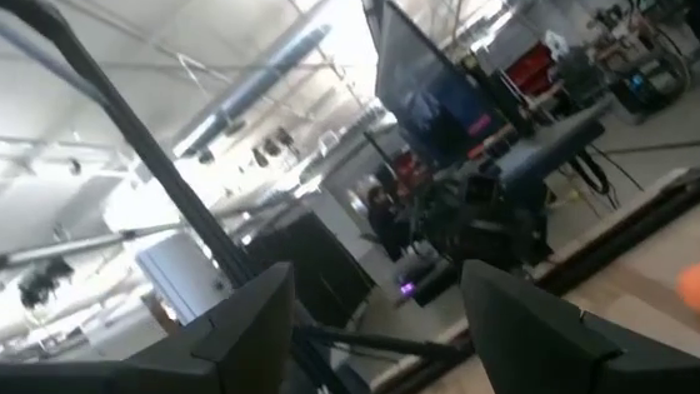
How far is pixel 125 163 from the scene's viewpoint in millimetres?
3825

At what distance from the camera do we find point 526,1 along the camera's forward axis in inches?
188.97

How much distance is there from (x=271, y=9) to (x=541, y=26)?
3.196 metres

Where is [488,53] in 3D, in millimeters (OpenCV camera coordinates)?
(1649, -1718, 4925)

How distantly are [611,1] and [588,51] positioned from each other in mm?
546

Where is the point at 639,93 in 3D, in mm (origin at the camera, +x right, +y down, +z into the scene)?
(3158, -1131, 4503)

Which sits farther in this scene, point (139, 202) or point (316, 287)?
point (316, 287)

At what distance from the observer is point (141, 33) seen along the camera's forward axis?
286.5 centimetres

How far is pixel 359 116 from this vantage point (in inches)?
196.77

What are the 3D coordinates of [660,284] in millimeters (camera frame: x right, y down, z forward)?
(409, 116, 538)

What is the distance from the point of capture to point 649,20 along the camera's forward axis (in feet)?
14.531

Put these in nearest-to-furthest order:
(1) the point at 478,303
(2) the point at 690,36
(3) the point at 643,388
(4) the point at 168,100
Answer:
(3) the point at 643,388 < (1) the point at 478,303 < (4) the point at 168,100 < (2) the point at 690,36

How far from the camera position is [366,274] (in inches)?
199.59

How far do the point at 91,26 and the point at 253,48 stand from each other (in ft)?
4.702

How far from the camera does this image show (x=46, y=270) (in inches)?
154.52

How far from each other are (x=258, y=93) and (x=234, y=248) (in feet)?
11.340

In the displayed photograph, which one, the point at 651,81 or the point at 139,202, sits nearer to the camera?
the point at 139,202

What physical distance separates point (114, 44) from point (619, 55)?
4992 millimetres

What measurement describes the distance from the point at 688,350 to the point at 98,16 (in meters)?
3.200

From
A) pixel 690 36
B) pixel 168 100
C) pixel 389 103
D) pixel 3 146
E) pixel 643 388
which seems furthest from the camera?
pixel 690 36

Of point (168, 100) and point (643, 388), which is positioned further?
point (168, 100)

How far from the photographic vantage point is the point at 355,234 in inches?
201.20

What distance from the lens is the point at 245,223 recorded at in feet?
16.028
